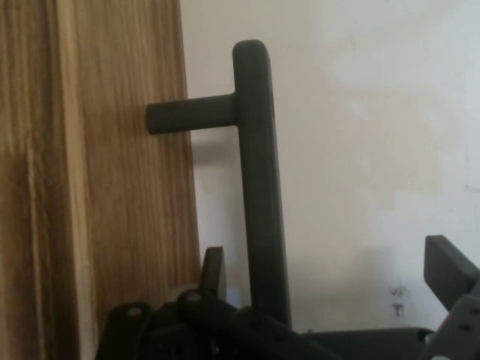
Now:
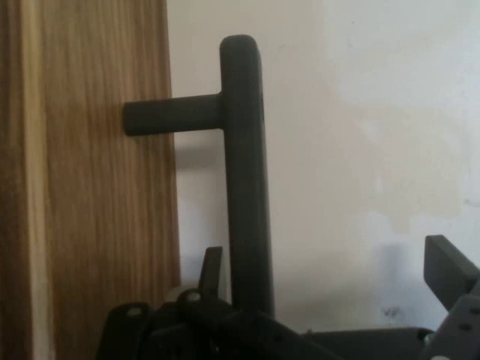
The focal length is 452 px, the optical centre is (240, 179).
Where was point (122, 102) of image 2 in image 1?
[145, 104]
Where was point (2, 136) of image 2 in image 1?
[48, 137]
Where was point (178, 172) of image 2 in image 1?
[196, 167]
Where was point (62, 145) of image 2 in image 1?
[97, 144]
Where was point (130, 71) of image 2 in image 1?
[151, 75]
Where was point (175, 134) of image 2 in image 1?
[191, 132]
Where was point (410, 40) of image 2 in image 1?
[411, 37]
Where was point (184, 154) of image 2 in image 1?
[202, 150]
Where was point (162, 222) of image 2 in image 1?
[183, 213]
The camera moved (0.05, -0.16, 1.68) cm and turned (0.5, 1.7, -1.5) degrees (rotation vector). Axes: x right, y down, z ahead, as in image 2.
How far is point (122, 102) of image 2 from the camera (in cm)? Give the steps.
Match in image 1: (145, 104)
Lens distortion: small
Without the rotation = (145, 104) rotated by (-0.5, -1.7, 1.5) degrees = (133, 105)
Disparity in x = 133 − 122 = 11 px
Pixels from centre = 133 − 240 = -107 px
Depth = (focal length × move right − pixels from centre × move ahead) / disparity = (452 × 0.05 − (-107) × 1.68) / 11 = (22.6 − (-179.76)) / 11 = 202.36 / 11 = 18.4 cm
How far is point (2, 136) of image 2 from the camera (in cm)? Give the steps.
Match in image 1: (48, 137)
Lens distortion: small
Without the rotation = (48, 137) rotated by (-0.5, -1.7, 1.5) degrees = (33, 135)
Disparity in x = 33 − 2 = 31 px
Pixels from centre = 33 − 240 = -207 px
Depth = (focal length × move right − pixels from centre × move ahead) / disparity = (452 × 0.05 − (-207) × 1.68) / 31 = (22.6 − (-347.76)) / 31 = 370.36 / 31 = 11.9 cm
